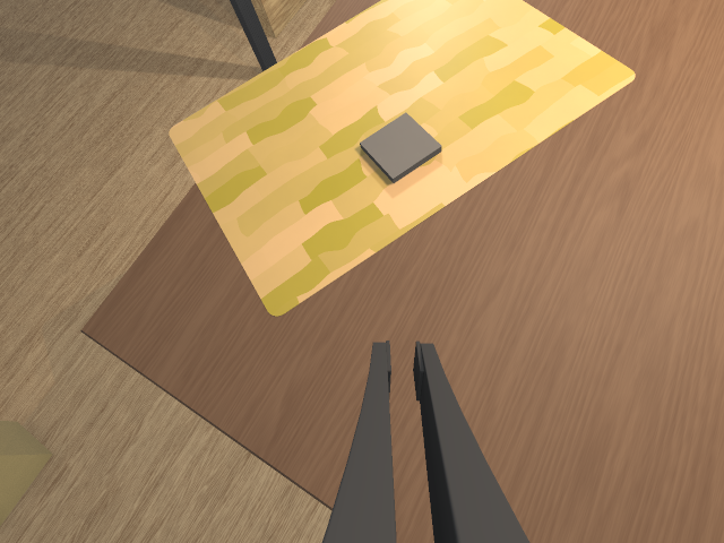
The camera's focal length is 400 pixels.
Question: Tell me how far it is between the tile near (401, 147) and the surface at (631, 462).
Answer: 303 millimeters

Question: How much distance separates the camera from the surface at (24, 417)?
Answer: 1278 millimeters

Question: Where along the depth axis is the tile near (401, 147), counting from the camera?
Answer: 378 millimeters

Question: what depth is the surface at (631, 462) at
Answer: 256 millimeters

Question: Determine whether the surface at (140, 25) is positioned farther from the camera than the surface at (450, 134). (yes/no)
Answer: yes

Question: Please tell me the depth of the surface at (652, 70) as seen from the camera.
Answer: 372 millimeters

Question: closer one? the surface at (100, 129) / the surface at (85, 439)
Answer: the surface at (85, 439)

